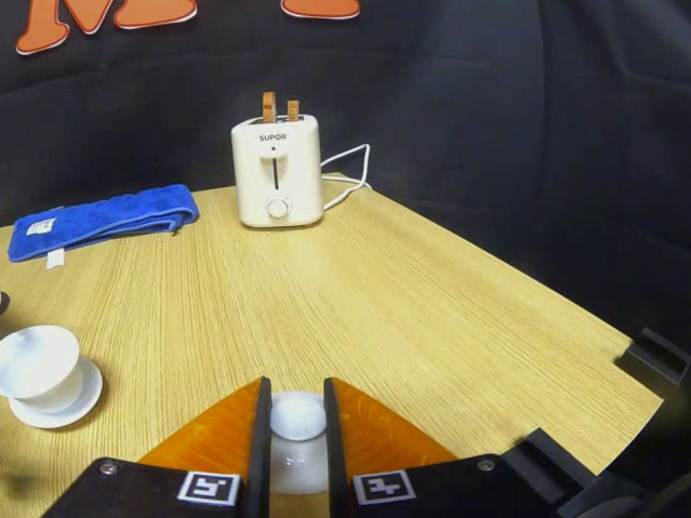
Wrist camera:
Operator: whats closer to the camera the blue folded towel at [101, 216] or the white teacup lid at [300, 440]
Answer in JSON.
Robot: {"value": "white teacup lid"}
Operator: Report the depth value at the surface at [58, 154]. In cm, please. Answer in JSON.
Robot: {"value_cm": 48.5}
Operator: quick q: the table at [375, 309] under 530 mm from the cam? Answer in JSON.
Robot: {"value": true}
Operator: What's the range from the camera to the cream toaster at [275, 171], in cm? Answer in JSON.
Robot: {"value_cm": 47.9}
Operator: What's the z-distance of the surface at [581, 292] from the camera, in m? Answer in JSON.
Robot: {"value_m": 0.739}
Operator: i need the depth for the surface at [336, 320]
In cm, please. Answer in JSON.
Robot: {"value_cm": 31.9}
